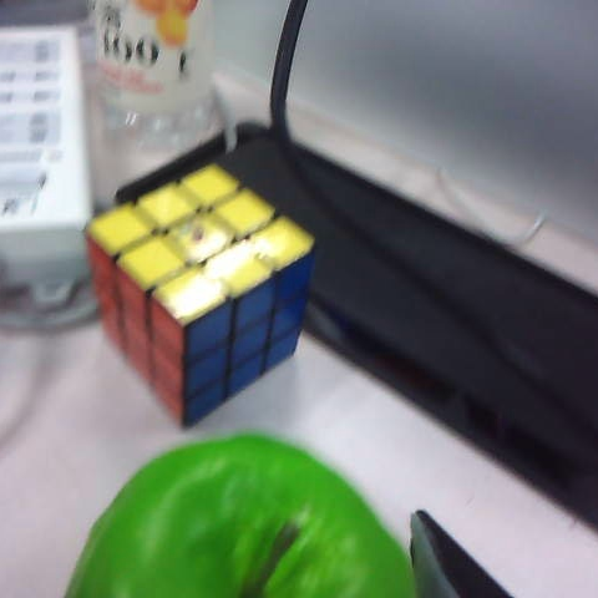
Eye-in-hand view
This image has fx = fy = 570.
Q1. what correction lines the end effector up with the bottle? horizontal and vertical
(Unit: centimeters) Round it. Spell it out.
A1. left by four centimetres; up by four centimetres

Q2. How far in the gripper's pointing direction does the power strip at (x=15, y=206) lie beyond the fingertips? (Unit: centimeters) Round it. Spell it out.
A2. fourteen centimetres

Q3. Guess how far the bottle is from the lens. (Unit: centimeters) Round it. Spell it out.
A3. twenty-eight centimetres

Q4. Is the power strip at (x=15, y=206) to the gripper's left or to its right?
A4. left

